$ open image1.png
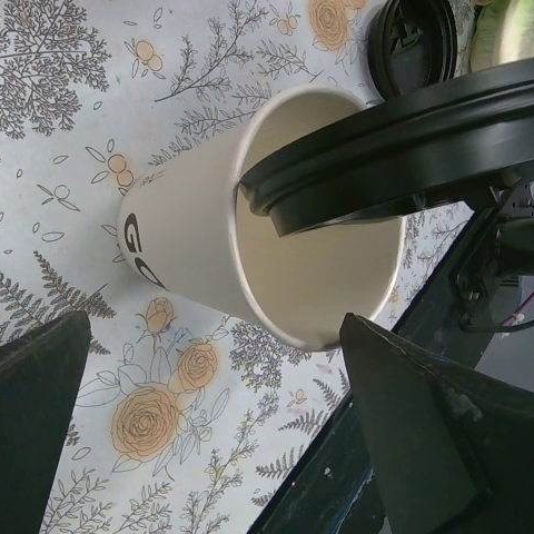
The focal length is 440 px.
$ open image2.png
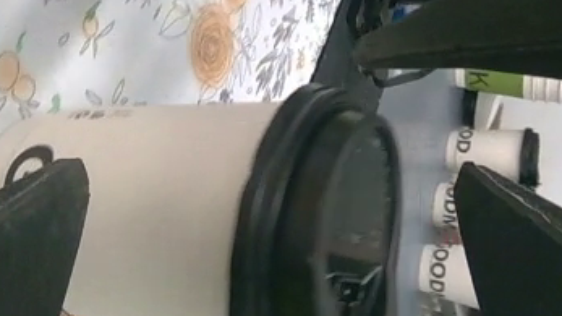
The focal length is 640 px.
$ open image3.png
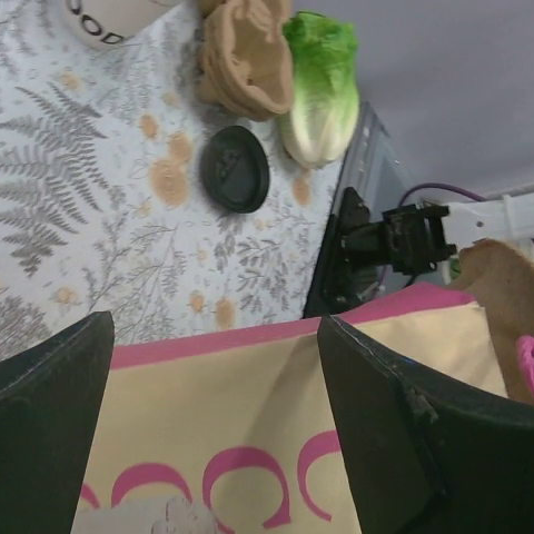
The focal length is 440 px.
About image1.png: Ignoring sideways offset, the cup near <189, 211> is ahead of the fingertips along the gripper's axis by 0.9 inches.
